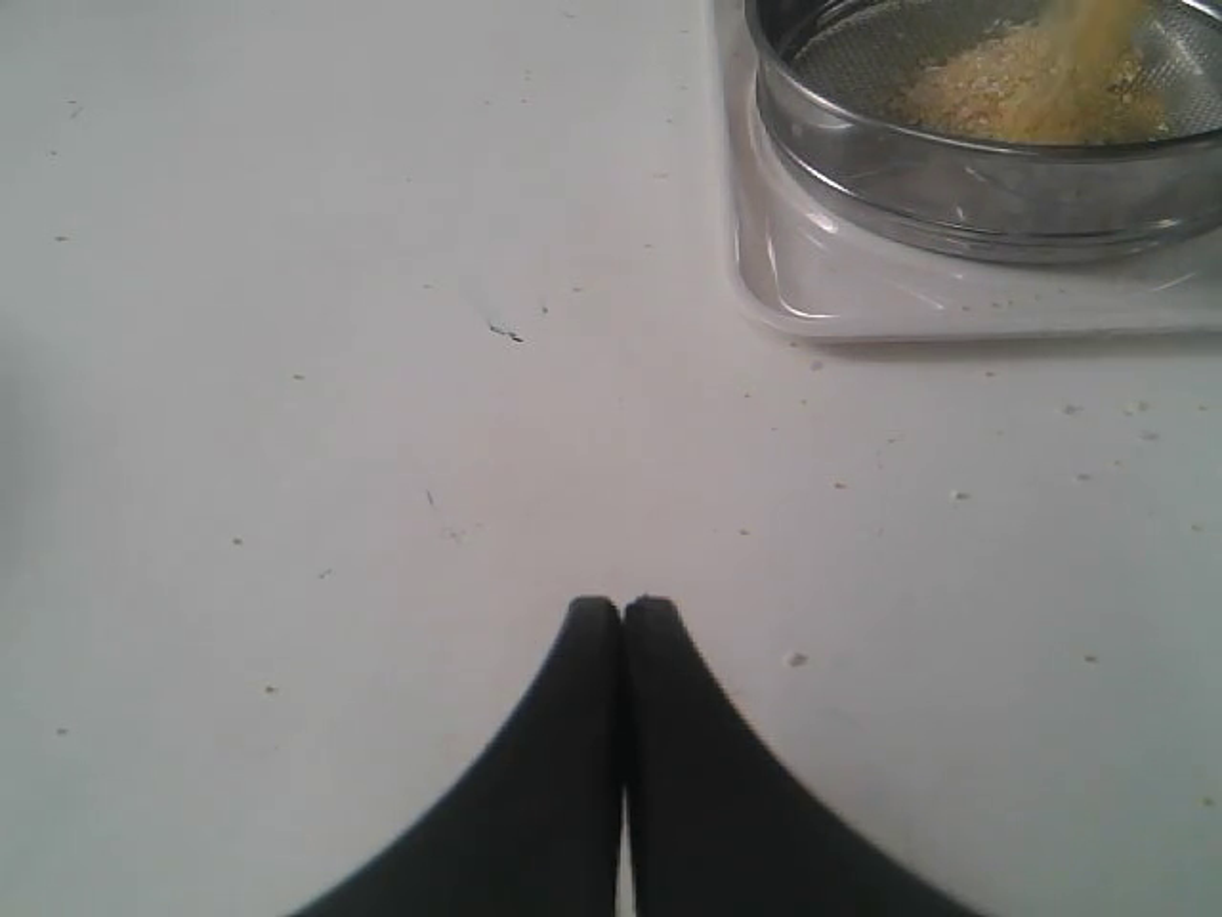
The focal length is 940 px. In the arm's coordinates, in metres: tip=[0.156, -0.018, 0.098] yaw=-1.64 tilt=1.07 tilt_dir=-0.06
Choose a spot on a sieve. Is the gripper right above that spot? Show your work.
Sieve: pixel (837, 58)
Spot straight below the gripper: (622, 893)
Error right in the image ~ 0.098 m
Error up in the image ~ 0.335 m
Image right, in the arm's axes = (cos(yaw), sin(yaw)) = (cos(-1.64), sin(-1.64)) = (-0.069, -0.998)
Image up, in the arm's axes = (-sin(yaw), cos(yaw)) = (0.998, -0.069)
Move = error right * image right + error up * image up = 0.098 * (-0.069, -0.998) + 0.335 * (0.998, -0.069) = (0.328, -0.121) m
New position = tip + move = (0.156, -0.018) + (0.328, -0.121) = (0.484, -0.139) m
Length of the move = sqrt(0.328**2 + (-0.121)**2) = 0.350 m
Lined up (within 0.02 m)? 0.350 >= 0.02, so no
